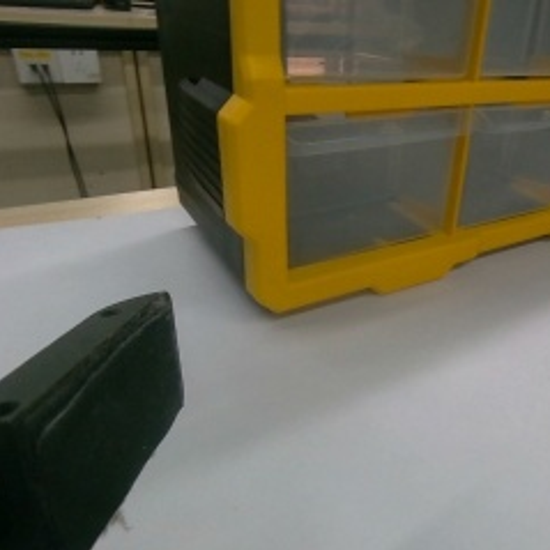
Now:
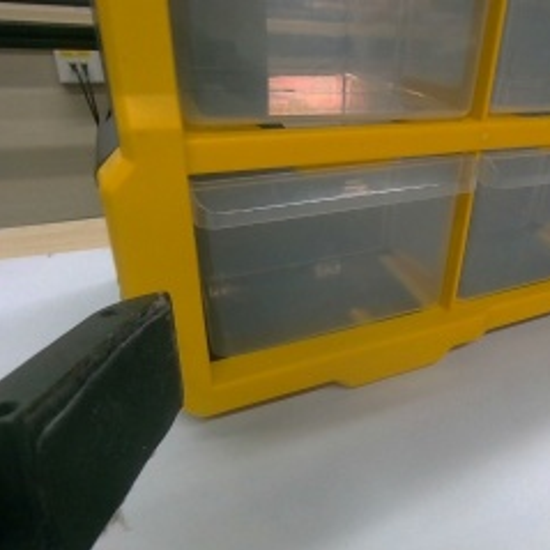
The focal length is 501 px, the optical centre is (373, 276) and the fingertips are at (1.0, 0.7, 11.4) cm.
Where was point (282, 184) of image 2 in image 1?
[341, 125]
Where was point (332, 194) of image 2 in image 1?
[375, 133]
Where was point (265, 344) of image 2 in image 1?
[320, 258]
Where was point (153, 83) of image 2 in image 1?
[266, 46]
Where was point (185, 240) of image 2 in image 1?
[279, 165]
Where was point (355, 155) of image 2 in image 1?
[390, 104]
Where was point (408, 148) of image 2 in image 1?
[425, 100]
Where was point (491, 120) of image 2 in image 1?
[481, 81]
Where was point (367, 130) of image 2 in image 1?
[397, 85]
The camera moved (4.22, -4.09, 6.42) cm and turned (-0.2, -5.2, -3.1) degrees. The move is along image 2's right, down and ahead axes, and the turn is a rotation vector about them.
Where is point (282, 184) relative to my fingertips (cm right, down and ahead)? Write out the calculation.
In image 1: (341, 125)
Lens distortion: small
Corrected for the turn = (341, 125) rotated by (0.2, 5.2, 3.1) degrees = (395, 123)
Parallax in x = 395 - 282 = 113 px
Pixels from centre = 395 - 373 = 22 px
Depth = (focal length × move right - pixels from centre × move ahead) / parallax = (501 × 4.22 - 22 × 6.42) / 113 = (2114.22 - 141.24) / 113 = 1972.98 / 113 = 17.5 cm
Right of the camera = (x - centre x) × depth / focal length = (282 - 373) × 17.5 / 501 = -3.2 cm
Down from the camera = (y - centre y) × depth / focal length = (184 - 276) × 17.5 / 501 = -3.2 cm
Offset = (right, down, depth) - fingertips = (-3.2, -3.2, 17.5) - (1.0, 0.7, 11.4) = (-4.2, -3.9, 6.1) cm
Would closing now pinch that exact spot? no
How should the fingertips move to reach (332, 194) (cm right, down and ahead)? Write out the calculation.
In image 1: (375, 133)
Lens distortion: small
Corrected for the turn = (375, 133) rotated by (0.2, 5.2, 3.1) degrees = (428, 132)
Parallax in x = 428 - 332 = 96 px
Pixels from centre = 428 - 373 = 55 px
Depth = (focal length × move right - pixels from centre × move ahead) / parallax = (501 × 4.22 - 55 × 6.42) / 96 = (2114.22 - 353.1) / 96 = 1761.12 / 96 = 18.3 cm
Right of the camera = (x - centre x) × depth / focal length = (332 - 373) × 18.3 / 501 = -1.5 cm
Down from the camera = (y - centre y) × depth / focal length = (194 - 276) × 18.3 / 501 = -3.0 cm
Offset = (right, down, depth) - fingertips = (-1.5, -3.0, 18.3) - (1.0, 0.7, 11.4) = (-2.5, -3.7, 6.9) cm
Would closing now pinch that exact spot? no
